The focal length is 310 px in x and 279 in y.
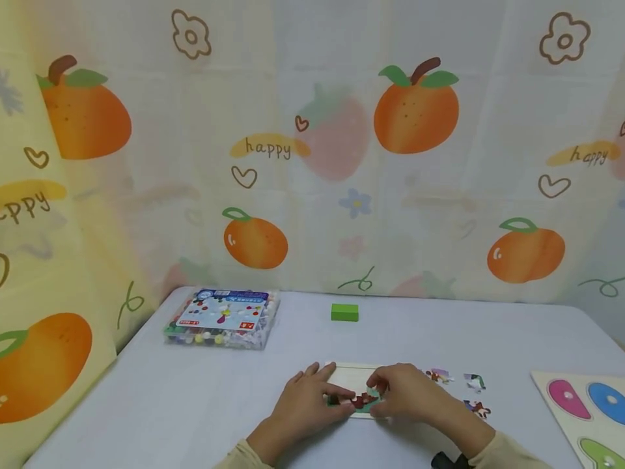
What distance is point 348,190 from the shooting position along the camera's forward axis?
635mm

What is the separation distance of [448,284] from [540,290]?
0.212 meters

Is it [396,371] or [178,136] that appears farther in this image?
[178,136]

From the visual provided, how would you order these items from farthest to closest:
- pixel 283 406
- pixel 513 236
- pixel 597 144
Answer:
pixel 513 236 > pixel 597 144 > pixel 283 406

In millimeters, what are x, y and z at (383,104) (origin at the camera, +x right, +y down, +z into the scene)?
(125, -253, 544)

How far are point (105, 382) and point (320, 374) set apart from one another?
38.3 centimetres

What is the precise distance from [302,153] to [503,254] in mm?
507

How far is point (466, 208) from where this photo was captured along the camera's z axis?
0.645 metres

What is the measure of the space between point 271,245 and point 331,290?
0.195m

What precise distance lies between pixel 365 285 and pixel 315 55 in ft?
1.782

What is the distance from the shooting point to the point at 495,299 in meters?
0.763

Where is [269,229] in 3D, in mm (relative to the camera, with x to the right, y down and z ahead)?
(-97, -14, 713)

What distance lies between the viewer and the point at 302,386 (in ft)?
1.667

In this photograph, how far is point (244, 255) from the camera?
770 mm

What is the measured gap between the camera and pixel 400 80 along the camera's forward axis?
0.522 metres

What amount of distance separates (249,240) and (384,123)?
1.334 feet

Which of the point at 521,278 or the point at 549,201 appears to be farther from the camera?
the point at 521,278

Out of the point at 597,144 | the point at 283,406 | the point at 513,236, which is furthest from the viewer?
the point at 513,236

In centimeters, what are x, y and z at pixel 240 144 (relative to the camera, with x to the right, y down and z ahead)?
(-14.0, -19.3, 61.5)

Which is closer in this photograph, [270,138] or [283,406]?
[283,406]

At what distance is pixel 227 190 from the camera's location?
0.679 metres

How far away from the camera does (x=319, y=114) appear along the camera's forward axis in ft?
1.847

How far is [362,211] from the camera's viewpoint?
659 mm
